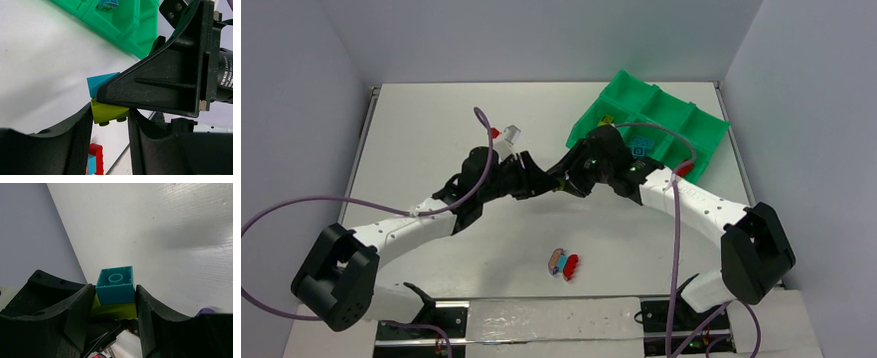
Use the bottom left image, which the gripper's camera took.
For my lab report, what is the width of the cyan-blue brick seen at x=115, y=285? Tell me briefly.
Answer:
About 3.3 cm, judging by the image.
How far off is the cyan-blue brick seen at x=115, y=285 from whoever took this picture? Tell me briefly.
Answer:
Approximately 12.3 cm.
